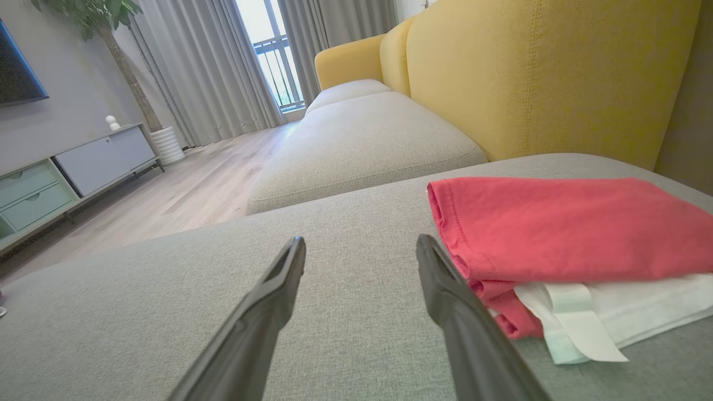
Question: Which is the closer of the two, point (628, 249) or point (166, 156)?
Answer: Of point (628, 249) and point (166, 156), the one in front from the camera's view is point (628, 249).

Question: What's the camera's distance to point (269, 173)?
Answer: From the lens, point (269, 173) is about 669 millimeters away.

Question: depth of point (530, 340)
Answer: Relative to the camera, point (530, 340) sits at a depth of 167 millimeters.

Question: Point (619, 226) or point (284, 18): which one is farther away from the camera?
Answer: Looking at point (619, 226) and point (284, 18), the one further back is point (284, 18).

